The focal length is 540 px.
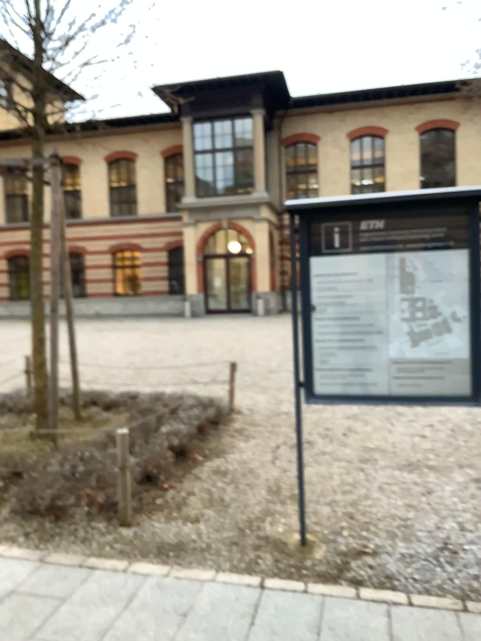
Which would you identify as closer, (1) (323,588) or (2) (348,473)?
(1) (323,588)

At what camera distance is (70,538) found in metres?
3.21

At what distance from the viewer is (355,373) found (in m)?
3.07

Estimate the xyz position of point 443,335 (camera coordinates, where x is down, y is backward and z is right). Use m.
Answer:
(0.12, -2.96, 1.11)

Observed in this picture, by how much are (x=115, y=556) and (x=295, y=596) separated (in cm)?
104

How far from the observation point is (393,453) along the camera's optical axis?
15.5ft

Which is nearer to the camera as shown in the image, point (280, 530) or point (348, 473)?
point (280, 530)

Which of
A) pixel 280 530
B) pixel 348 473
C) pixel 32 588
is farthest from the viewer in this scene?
pixel 348 473

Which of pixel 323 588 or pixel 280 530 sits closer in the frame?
pixel 323 588

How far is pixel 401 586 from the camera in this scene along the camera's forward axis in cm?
271

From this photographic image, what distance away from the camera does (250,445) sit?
4.88 metres

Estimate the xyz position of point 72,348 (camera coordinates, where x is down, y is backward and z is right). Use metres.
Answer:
(0.28, -4.46, -1.37)

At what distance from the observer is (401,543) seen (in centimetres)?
315

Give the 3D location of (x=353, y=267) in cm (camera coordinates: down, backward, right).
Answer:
(-26, -305, 64)

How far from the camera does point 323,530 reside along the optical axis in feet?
10.9

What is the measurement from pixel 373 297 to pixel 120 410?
9.36 feet

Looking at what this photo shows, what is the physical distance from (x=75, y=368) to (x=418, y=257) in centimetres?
297

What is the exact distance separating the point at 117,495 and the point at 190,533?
64 centimetres

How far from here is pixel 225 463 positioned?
4473mm

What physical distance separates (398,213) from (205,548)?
7.16ft

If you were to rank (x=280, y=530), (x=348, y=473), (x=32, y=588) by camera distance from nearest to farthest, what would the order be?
(x=32, y=588)
(x=280, y=530)
(x=348, y=473)

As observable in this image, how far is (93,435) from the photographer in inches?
177

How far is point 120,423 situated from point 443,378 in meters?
2.82
